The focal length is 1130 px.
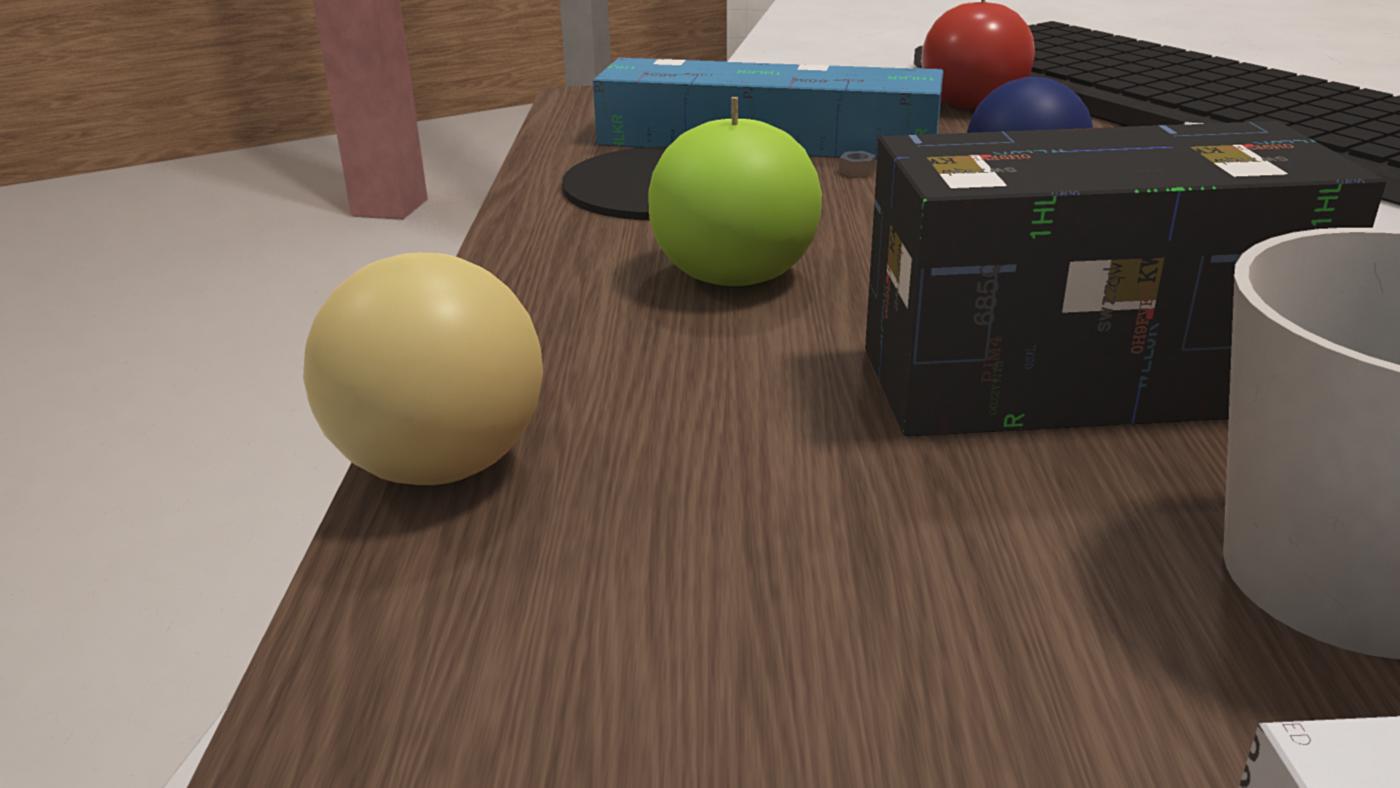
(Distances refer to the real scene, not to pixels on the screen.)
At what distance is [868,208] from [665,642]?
0.307 m

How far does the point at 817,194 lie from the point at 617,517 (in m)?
0.174

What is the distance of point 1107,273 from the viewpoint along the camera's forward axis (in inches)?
12.96

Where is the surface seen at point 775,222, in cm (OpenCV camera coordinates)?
(2.8, -6.3, 41.8)

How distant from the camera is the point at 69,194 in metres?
2.392

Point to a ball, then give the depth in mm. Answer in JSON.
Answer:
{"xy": [422, 368], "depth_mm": 293}

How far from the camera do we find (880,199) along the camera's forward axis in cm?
36.7

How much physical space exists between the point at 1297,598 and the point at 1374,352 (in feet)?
0.242

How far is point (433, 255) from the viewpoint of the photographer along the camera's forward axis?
31.6 centimetres

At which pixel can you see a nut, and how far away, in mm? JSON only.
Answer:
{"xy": [857, 164], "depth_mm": 562}

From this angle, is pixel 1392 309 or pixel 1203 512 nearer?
pixel 1392 309

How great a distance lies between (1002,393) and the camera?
347 millimetres

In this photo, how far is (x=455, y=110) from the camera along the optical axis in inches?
112.68

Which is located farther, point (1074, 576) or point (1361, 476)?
point (1074, 576)

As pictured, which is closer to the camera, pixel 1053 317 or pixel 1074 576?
pixel 1074 576

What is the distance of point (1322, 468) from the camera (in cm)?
24.6

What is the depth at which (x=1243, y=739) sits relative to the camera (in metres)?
0.244

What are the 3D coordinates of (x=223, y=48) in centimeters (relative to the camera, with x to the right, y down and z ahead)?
(-107.1, -77.6, 254.1)

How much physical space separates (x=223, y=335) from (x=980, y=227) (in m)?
1.696
